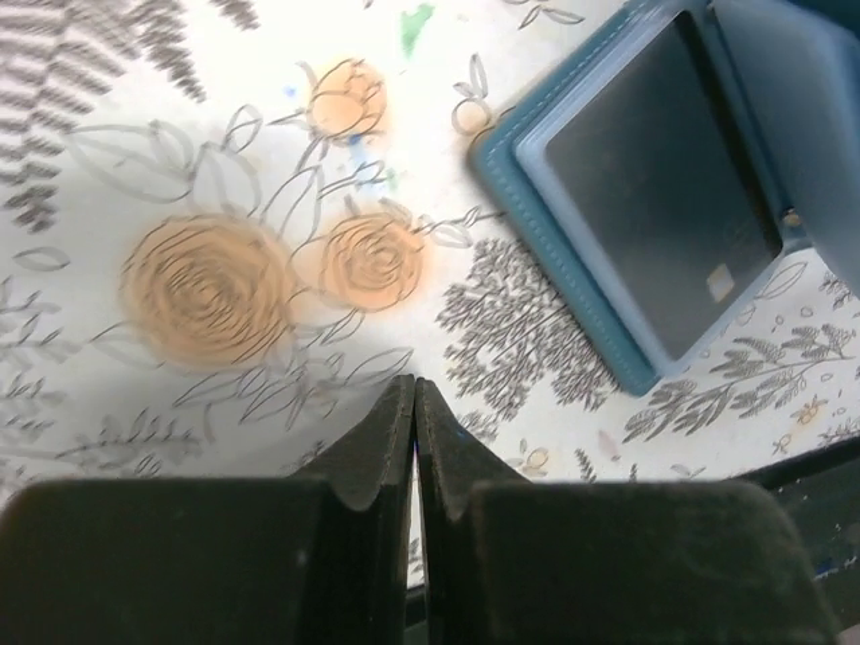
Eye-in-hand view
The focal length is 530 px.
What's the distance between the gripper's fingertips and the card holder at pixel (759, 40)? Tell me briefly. 12.0 centimeters away.
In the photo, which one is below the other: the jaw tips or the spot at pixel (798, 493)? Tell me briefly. In the photo, the spot at pixel (798, 493) is below the jaw tips.
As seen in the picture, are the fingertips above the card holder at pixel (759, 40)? No.
